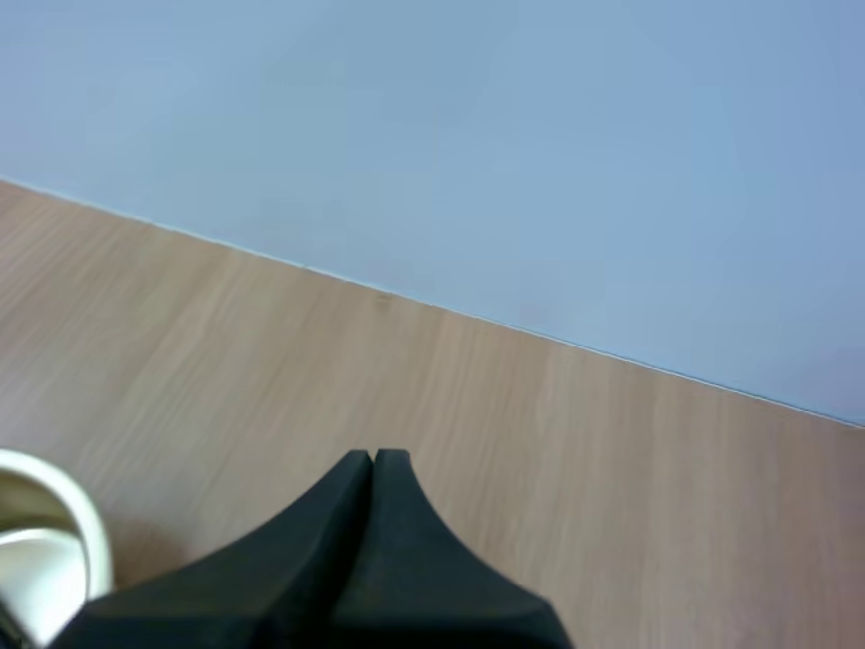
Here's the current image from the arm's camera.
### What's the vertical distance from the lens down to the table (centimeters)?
32.8 centimeters

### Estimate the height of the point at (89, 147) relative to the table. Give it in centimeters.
7.7 centimeters

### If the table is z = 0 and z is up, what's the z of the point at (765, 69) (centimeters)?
22.1 centimeters

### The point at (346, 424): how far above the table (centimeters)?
0.0 centimeters

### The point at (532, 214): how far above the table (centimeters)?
11.5 centimeters

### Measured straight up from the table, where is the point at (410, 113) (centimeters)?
16.3 centimeters

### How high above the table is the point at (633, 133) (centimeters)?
18.0 centimeters

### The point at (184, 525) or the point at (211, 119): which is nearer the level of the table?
the point at (184, 525)

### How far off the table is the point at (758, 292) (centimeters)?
10.0 centimeters

